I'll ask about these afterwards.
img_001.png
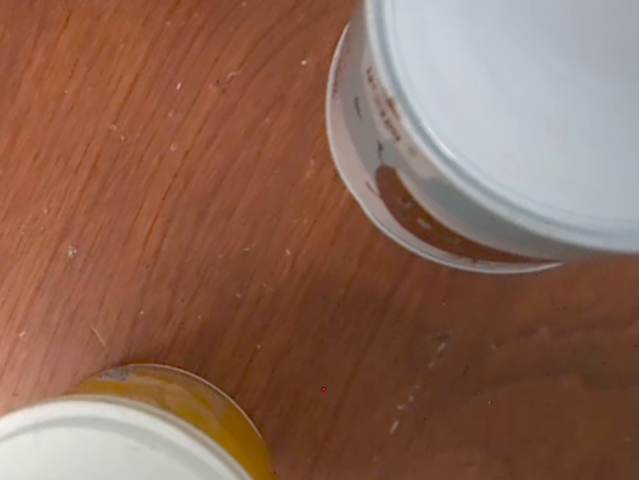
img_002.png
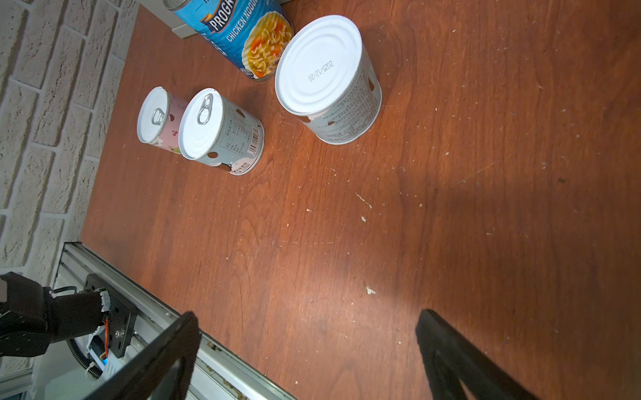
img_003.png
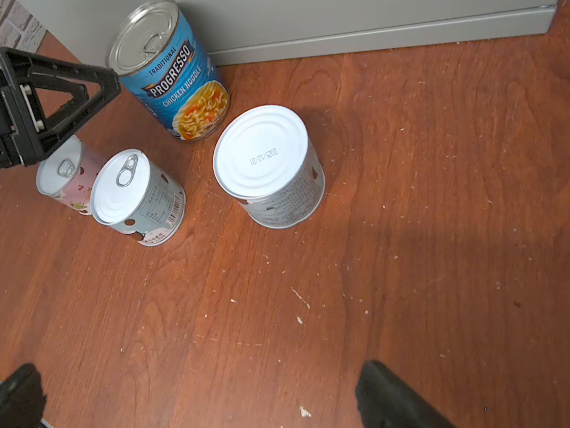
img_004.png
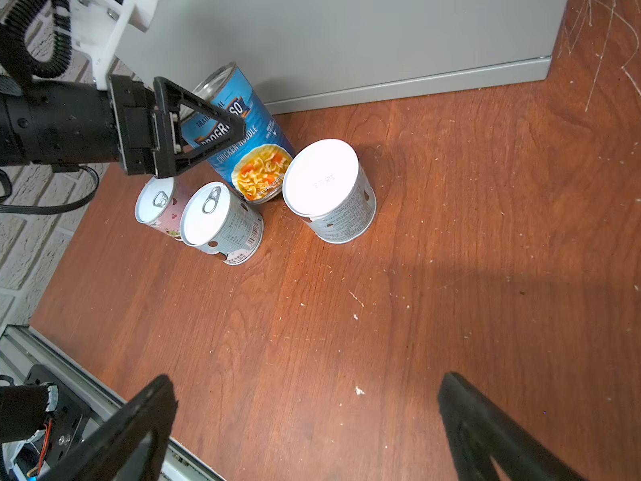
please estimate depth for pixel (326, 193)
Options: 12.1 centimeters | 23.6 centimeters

23.6 centimeters

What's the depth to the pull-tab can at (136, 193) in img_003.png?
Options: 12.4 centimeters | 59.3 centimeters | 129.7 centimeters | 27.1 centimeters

27.1 centimeters

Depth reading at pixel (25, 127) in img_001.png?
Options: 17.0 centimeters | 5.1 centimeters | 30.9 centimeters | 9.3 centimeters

17.0 centimeters

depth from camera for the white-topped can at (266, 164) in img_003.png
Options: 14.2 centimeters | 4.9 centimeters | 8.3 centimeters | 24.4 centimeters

24.4 centimeters

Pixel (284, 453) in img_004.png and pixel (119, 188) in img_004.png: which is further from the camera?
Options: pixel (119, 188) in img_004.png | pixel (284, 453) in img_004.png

pixel (119, 188) in img_004.png

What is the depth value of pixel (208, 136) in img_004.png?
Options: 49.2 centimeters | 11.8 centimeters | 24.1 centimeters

24.1 centimeters

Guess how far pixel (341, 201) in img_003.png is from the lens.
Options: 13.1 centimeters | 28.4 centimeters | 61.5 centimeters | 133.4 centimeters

28.4 centimeters

